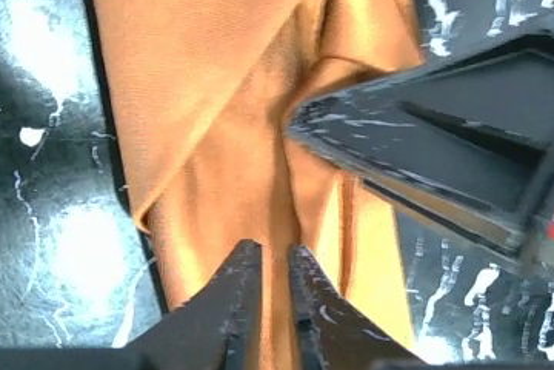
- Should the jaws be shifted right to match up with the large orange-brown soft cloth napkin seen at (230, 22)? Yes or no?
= no
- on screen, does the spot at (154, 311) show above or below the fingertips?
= below
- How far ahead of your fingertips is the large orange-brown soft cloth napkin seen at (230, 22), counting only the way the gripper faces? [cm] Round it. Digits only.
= 7
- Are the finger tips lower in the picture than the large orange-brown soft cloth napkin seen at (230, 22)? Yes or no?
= yes
